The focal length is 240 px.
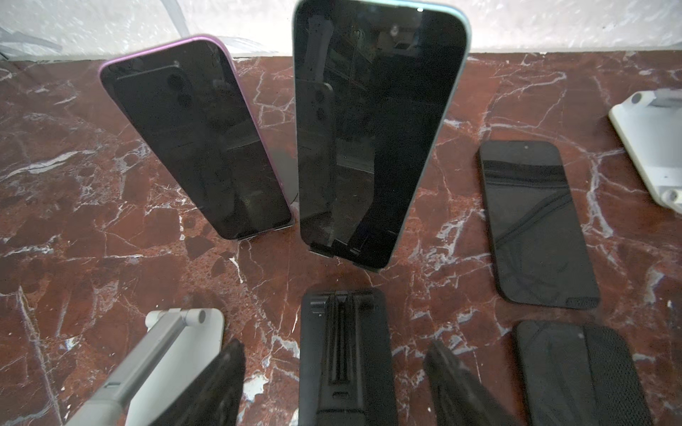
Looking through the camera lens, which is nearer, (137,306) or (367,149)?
(367,149)

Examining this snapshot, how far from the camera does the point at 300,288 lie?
0.214 m

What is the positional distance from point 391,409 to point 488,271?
0.129 metres

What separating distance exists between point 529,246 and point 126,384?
0.995 feet

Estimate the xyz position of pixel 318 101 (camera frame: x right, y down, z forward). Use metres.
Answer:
(-0.007, -0.051, 0.116)

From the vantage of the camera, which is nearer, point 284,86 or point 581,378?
point 581,378

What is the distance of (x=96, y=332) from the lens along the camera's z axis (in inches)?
8.48

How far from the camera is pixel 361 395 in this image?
0.121m

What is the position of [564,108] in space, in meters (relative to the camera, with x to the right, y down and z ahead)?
(0.255, -0.109, 0.263)

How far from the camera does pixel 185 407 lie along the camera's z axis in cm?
6.4

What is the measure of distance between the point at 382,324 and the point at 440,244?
0.085 metres

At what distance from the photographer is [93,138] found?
0.313 m

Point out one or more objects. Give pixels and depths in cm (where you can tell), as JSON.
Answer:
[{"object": "purple-edged phone", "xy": [195, 136], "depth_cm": 15.8}, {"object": "black phone", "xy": [535, 221], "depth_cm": 21.1}, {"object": "folded black stand", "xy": [346, 350], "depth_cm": 14.6}, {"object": "teal-edged phone", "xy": [372, 129], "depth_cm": 11.5}, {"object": "pale stand", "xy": [166, 354]}]

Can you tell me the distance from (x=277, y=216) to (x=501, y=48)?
366 millimetres

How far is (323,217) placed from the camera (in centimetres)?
16.6

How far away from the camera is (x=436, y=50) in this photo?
0.089 meters

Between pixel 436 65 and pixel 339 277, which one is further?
pixel 339 277

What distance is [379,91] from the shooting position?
0.104 metres
